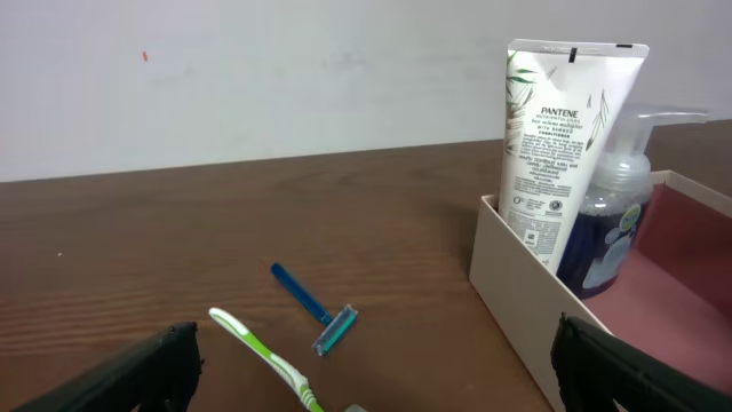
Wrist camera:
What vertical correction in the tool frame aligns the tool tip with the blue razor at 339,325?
Down 148mm.
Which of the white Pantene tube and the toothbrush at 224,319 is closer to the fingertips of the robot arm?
The white Pantene tube.
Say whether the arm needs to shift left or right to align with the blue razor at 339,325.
Left.
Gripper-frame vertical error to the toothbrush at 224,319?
Down 147mm.
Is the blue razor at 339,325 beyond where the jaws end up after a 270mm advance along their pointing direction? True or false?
False.
